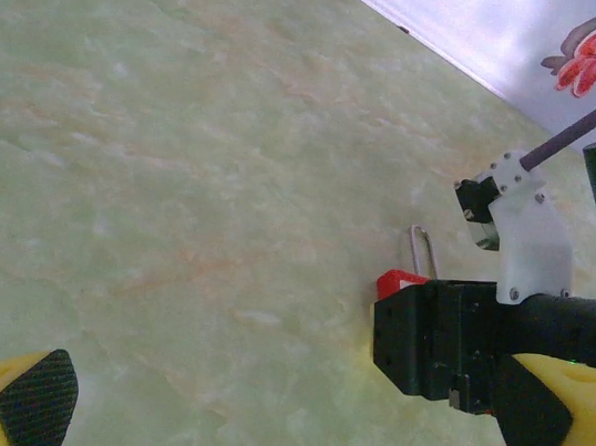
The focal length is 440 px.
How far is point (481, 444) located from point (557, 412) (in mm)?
269

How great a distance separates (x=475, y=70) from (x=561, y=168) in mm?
165

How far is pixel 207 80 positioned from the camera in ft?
1.14

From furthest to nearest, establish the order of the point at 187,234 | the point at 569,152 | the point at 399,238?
the point at 569,152 > the point at 399,238 > the point at 187,234

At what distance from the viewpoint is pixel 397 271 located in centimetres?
31.7

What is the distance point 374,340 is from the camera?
0.892ft

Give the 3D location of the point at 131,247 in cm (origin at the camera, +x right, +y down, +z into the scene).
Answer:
(-9.8, 1.4, 25.3)

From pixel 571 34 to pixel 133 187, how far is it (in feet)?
1.68

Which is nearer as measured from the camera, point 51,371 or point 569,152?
point 51,371

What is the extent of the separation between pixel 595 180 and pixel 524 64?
45.5cm

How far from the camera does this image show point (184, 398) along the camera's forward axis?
228 millimetres

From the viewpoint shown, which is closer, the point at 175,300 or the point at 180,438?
the point at 180,438

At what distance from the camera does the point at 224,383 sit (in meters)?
0.24

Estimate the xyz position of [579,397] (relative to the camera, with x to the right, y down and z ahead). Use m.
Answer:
(0.045, 0.028, 0.072)

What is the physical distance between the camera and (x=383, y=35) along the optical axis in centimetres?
51.3

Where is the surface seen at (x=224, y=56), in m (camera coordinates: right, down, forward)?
(-0.064, -0.143, 0.368)

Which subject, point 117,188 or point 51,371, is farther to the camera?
point 117,188

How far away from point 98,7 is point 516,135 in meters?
0.48

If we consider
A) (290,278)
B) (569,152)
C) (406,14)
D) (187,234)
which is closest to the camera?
(187,234)

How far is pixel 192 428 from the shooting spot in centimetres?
22.3

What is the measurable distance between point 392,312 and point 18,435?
0.694ft

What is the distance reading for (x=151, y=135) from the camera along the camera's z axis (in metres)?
0.30

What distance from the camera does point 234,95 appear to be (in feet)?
1.15
